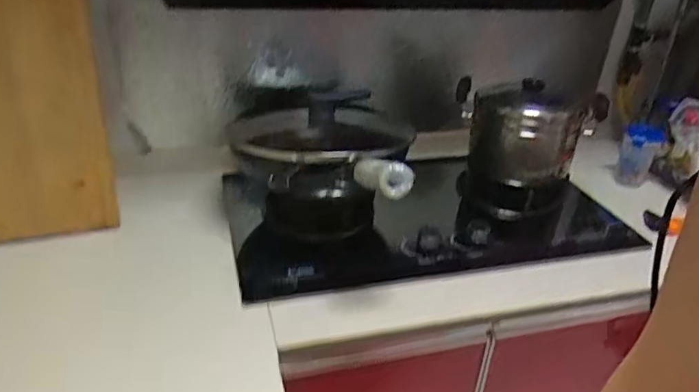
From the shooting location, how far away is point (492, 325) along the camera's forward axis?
85.2 cm

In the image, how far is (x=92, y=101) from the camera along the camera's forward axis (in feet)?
2.928

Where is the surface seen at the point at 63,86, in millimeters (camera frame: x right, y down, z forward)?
(-440, -169, 830)

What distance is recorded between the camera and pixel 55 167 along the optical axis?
91.5 centimetres

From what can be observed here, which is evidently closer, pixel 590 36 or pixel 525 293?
pixel 525 293

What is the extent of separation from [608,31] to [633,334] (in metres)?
0.709

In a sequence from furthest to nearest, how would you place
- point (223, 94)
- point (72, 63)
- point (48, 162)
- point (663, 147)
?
point (663, 147) > point (223, 94) > point (48, 162) > point (72, 63)

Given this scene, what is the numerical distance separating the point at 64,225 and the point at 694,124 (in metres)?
1.250

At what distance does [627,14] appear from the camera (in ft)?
4.094

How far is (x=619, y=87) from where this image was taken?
1.307 metres

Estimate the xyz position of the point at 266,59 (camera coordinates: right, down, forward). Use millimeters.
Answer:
(-172, -285, 1124)

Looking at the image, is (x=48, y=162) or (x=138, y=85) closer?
(x=48, y=162)

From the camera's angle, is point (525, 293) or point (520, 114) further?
point (520, 114)

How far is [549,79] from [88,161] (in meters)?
1.030

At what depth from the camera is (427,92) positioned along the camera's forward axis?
1306 mm

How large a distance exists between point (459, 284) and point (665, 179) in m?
0.624

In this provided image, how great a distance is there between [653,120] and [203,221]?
100.2 cm

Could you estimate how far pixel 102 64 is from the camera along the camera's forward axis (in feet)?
3.351

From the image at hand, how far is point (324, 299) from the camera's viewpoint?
804 millimetres

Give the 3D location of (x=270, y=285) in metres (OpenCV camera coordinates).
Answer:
(-0.124, 0.141, 0.844)

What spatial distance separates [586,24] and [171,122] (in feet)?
3.229

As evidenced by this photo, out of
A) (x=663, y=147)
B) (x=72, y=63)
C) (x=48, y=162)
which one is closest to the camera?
(x=72, y=63)

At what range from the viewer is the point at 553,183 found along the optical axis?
3.397ft
